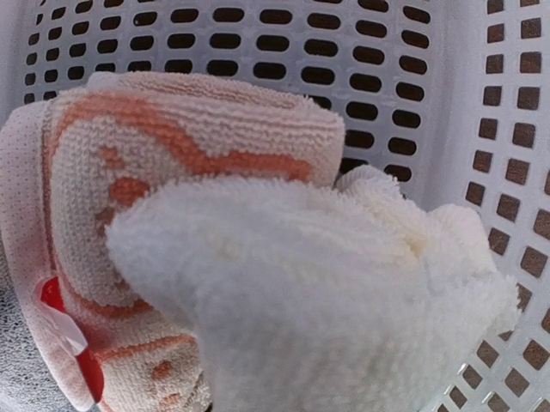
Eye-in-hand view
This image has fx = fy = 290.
Question: Quick one: depth of the patterned towel seen at 172,146?
Answer: Roughly 5.1 centimeters

Question: Order the surface at 256,51 and the surface at 56,164 by distance to the camera: which is closest?
Answer: The surface at 56,164

Question: Let me know the depth of the plain towel seen at 326,292.
Answer: Roughly 5.0 centimeters

